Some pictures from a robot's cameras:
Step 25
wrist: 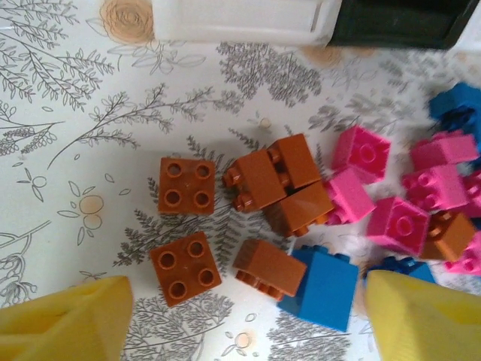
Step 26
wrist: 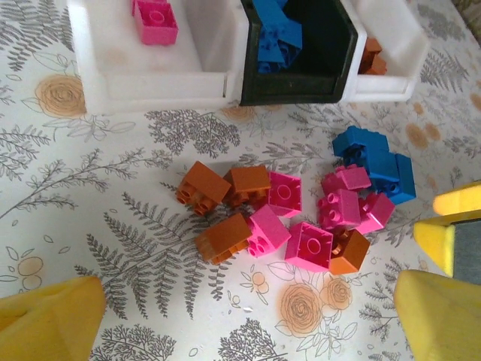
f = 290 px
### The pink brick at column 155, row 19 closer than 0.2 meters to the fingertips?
nope

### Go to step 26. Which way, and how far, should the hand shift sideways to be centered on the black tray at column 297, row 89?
right by 0.049 meters

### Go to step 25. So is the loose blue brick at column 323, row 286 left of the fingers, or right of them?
right

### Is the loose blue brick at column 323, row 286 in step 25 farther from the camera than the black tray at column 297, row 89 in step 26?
nope

